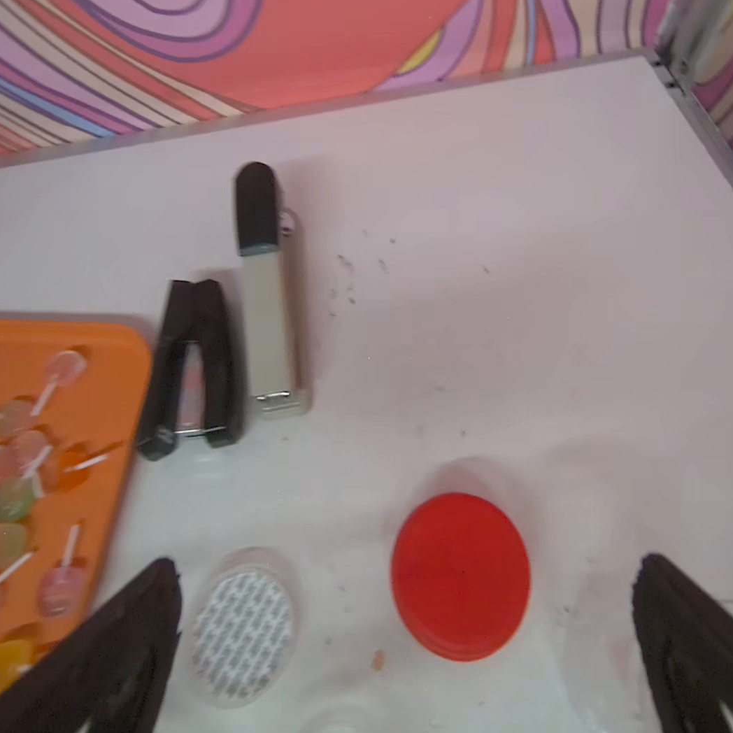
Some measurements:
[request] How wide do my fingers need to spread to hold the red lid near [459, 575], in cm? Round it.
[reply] Approximately 7 cm.
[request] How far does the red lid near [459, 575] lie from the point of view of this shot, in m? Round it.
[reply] 0.22 m, roughly.
